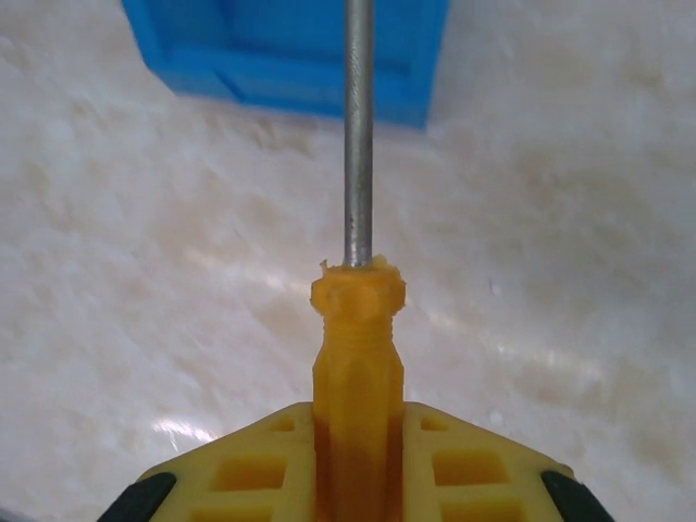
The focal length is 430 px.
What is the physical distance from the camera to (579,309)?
0.24 meters

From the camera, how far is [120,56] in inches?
11.47

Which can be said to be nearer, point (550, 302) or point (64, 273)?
point (550, 302)

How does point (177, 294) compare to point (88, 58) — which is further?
point (88, 58)

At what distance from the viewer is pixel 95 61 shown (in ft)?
0.96

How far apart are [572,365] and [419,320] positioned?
0.293 ft

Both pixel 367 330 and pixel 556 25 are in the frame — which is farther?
pixel 556 25

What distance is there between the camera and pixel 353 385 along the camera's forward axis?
7.7 cm

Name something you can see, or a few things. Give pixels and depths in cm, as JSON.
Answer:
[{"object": "screwdriver", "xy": [359, 327], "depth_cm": 7.7}]

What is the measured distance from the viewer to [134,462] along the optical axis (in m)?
0.26

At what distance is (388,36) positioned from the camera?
267 millimetres

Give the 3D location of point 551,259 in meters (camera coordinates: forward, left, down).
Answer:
(0.246, -0.118, -0.004)

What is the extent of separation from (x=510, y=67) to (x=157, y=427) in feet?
1.02

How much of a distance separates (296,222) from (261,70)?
8.8 cm

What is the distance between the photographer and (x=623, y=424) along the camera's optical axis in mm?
234

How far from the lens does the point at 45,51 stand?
29.9 cm

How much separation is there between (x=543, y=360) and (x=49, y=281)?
12.41 inches

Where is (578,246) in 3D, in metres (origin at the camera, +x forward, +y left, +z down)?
(0.245, -0.132, -0.011)
